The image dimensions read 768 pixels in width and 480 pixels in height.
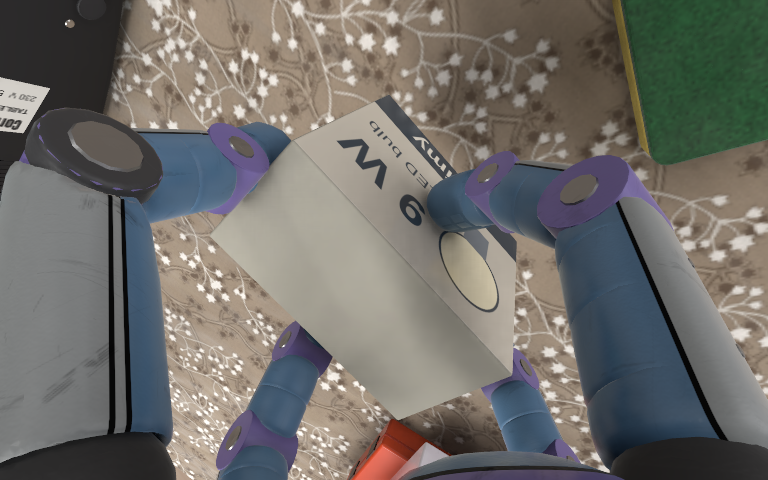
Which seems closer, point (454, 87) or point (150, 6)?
point (454, 87)

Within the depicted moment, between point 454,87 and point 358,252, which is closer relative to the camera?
point 358,252

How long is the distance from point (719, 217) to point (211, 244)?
0.406 metres

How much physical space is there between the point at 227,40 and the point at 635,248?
312 millimetres

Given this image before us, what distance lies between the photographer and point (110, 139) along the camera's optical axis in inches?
3.09

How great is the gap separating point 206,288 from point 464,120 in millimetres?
323

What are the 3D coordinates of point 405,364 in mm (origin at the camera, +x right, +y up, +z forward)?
(8, -45, 142)

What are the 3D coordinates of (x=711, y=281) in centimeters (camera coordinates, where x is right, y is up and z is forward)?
(21.2, -2.7, 25.5)

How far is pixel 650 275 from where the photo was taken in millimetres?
64

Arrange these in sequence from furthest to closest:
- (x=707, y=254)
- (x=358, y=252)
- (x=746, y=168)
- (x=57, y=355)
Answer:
(x=707, y=254)
(x=746, y=168)
(x=358, y=252)
(x=57, y=355)

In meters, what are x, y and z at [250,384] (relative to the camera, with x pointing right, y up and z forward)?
(-0.162, -0.175, 0.478)

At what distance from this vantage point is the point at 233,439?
0.144m

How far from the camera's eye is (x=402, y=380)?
0.480ft

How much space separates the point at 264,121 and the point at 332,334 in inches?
8.77

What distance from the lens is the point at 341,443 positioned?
469 mm

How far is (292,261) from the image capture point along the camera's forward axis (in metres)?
0.136

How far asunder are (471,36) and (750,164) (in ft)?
0.571

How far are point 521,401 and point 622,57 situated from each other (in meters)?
0.193

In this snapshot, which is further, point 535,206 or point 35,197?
point 535,206

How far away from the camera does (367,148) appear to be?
146mm

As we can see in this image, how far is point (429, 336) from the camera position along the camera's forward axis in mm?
133

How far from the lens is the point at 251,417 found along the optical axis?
145 mm

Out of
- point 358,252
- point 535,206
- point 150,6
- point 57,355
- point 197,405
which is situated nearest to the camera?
point 57,355
